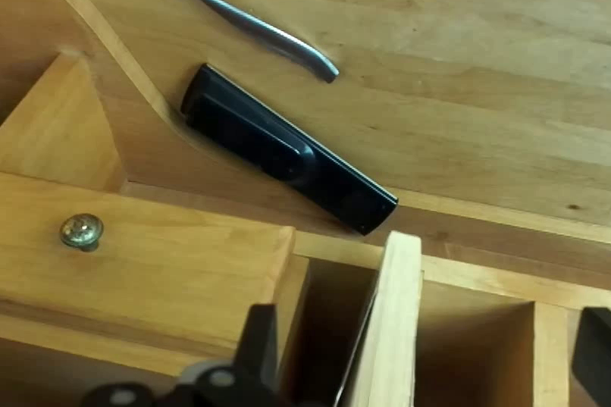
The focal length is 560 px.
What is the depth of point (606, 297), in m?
0.32
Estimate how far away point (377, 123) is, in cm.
43.9
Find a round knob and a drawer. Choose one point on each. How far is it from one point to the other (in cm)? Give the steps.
Round knob: pixel (81, 231), depth ≈ 28.6 cm
Drawer: pixel (161, 290), depth ≈ 28.8 cm
Difference in the image plane ≈ 5.1 cm
Depth difference = 28.8 − 28.6 = 0.2 cm
Distance = √(difference in the image plane² + depth difference²) = √(5.1² + 0.2²) = 5.1 cm
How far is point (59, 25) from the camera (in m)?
0.41
